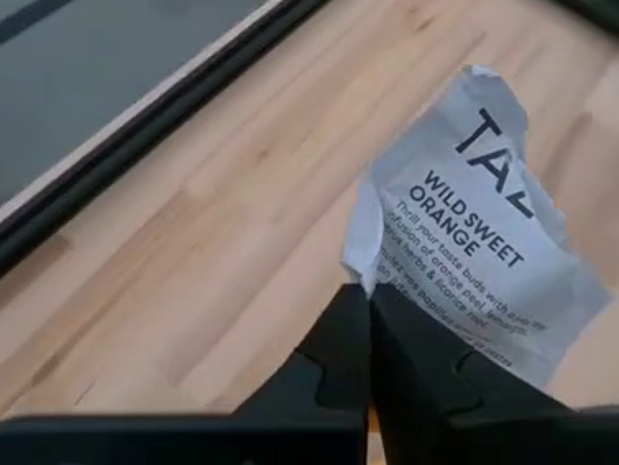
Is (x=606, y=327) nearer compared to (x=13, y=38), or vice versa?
(x=606, y=327)

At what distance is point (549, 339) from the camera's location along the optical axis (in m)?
0.113

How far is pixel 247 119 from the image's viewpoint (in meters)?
0.422

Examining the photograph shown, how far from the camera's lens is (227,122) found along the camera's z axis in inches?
16.48

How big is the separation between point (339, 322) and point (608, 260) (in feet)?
1.297

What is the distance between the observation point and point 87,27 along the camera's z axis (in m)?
1.527

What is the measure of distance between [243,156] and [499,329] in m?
0.319

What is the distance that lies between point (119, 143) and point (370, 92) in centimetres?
20.9

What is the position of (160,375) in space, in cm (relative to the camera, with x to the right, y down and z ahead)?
(-9.1, 8.7, 32.9)

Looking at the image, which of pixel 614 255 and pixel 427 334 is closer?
pixel 427 334

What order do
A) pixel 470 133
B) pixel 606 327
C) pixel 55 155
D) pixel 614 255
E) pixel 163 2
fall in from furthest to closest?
1. pixel 163 2
2. pixel 55 155
3. pixel 614 255
4. pixel 606 327
5. pixel 470 133

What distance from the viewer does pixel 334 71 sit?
1.497ft

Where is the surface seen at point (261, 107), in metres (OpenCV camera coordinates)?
(-0.038, -0.101, 0.429)

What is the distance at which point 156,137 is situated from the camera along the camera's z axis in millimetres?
397

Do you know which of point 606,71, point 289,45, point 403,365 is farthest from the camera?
point 606,71

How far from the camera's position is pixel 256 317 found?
352 millimetres

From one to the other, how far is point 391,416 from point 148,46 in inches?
63.89

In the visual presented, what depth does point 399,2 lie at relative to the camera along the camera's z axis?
508 mm

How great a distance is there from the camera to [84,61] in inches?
57.94

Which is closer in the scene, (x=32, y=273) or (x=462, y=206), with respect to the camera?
(x=462, y=206)

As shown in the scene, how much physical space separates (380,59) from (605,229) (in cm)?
23.7

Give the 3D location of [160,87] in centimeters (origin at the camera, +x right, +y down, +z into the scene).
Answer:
(-11.7, -11.3, 41.6)
